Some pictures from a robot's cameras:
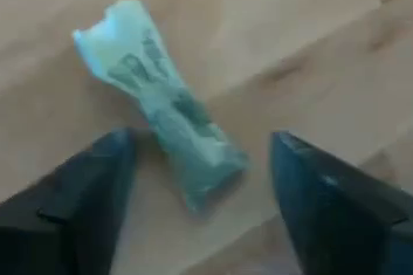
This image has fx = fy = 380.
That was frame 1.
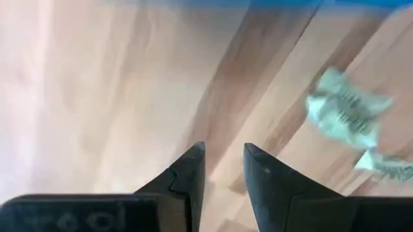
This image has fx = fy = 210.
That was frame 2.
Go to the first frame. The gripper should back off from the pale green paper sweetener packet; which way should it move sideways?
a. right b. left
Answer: a
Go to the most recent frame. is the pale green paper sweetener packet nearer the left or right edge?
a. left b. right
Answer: b
